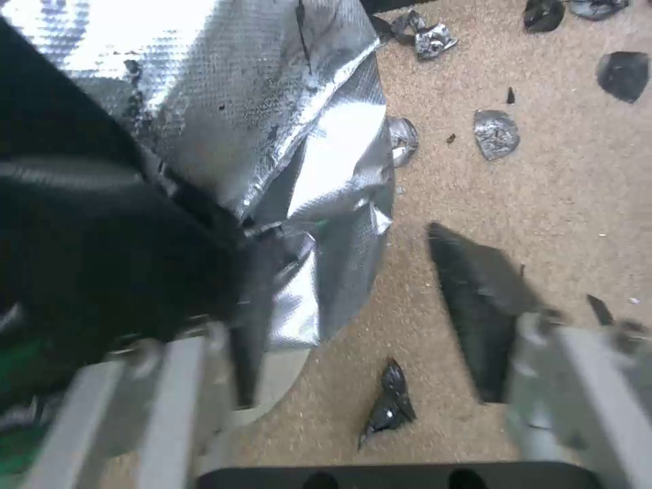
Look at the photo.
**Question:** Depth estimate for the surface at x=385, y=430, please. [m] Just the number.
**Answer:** 0.341

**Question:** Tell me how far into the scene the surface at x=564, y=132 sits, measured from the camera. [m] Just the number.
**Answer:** 0.383

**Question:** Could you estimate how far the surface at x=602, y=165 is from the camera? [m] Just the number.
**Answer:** 0.361

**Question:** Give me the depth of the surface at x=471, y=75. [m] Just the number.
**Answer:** 0.432

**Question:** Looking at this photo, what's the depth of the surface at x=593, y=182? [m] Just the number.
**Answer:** 0.356

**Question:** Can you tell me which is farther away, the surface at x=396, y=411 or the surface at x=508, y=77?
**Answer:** surface at x=508, y=77

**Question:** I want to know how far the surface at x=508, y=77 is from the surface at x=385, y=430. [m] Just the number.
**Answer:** 0.361

